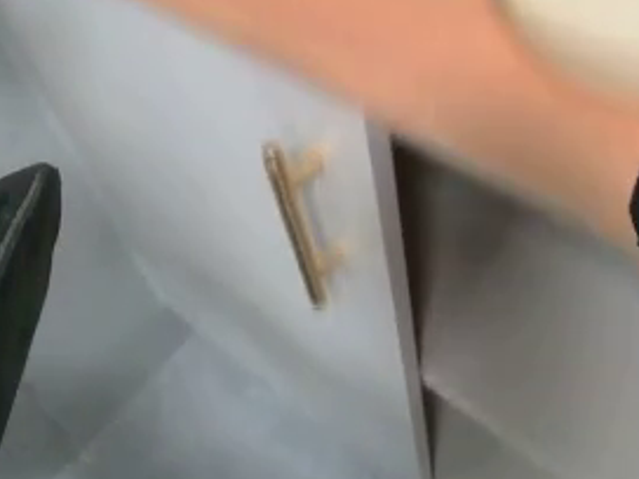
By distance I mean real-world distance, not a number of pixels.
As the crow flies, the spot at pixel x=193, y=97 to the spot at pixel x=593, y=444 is 38 cm.
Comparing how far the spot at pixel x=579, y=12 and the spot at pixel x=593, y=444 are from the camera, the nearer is the spot at pixel x=579, y=12.
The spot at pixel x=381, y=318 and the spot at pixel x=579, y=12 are 30 cm apart.
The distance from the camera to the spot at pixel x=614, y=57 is 26 cm.
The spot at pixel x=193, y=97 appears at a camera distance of 50 cm.
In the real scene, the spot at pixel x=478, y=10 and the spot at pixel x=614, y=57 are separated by 8 cm, point to point.
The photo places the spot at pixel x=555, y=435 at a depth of 59 cm.
